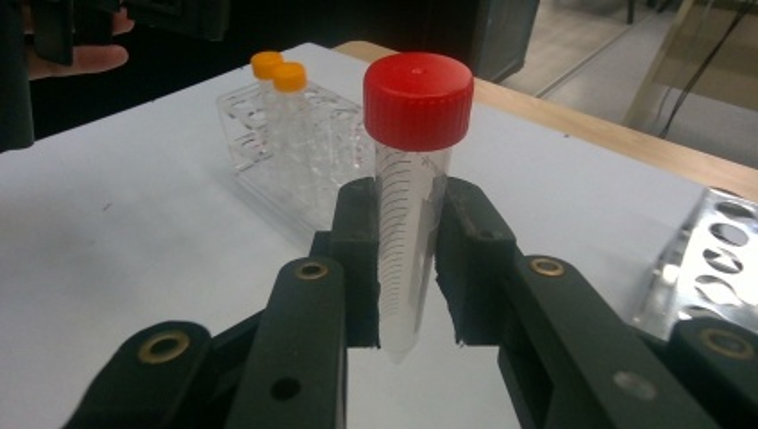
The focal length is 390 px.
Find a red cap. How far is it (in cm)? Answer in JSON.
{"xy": [417, 83], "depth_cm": 6.5}
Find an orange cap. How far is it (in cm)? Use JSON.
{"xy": [263, 61], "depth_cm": 24.7}
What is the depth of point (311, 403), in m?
0.046
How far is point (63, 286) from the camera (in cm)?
26.5
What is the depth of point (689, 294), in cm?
17.9
